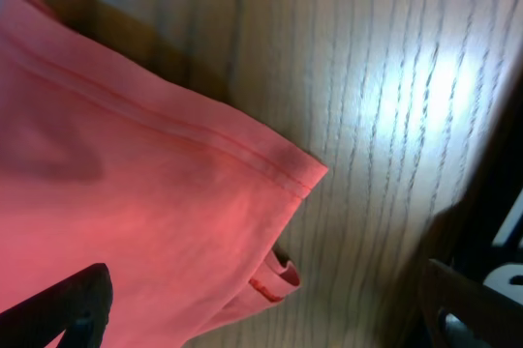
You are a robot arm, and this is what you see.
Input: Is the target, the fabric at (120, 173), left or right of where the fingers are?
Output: Left
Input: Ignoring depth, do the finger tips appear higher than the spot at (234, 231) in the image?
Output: No
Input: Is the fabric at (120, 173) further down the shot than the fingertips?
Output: No
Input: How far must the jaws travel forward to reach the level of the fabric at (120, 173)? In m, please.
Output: 0.055 m
